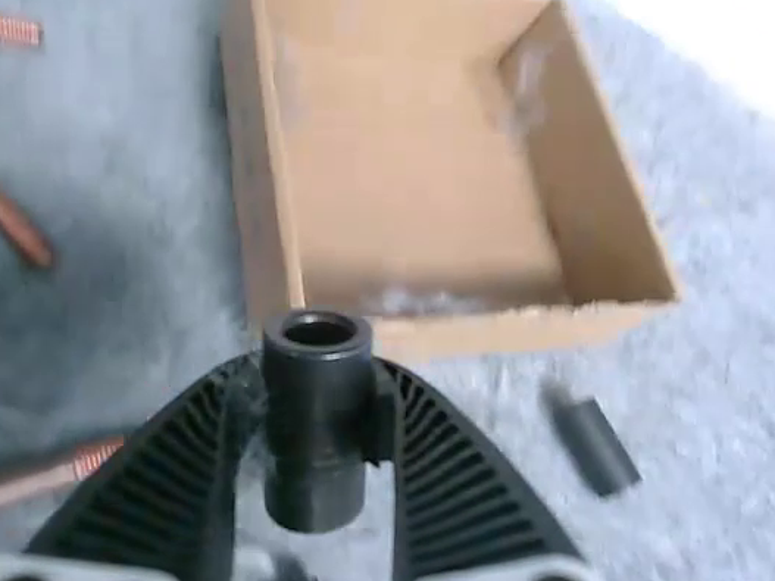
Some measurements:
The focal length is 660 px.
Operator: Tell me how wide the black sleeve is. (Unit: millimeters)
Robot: 22 mm or so.
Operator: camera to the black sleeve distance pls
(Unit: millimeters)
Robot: 114 mm.
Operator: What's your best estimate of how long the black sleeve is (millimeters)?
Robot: I'd guess 39 mm.
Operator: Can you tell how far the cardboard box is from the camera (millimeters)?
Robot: Roughly 295 mm.
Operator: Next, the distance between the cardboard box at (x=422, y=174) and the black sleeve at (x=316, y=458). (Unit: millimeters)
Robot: About 197 mm, straight-line.
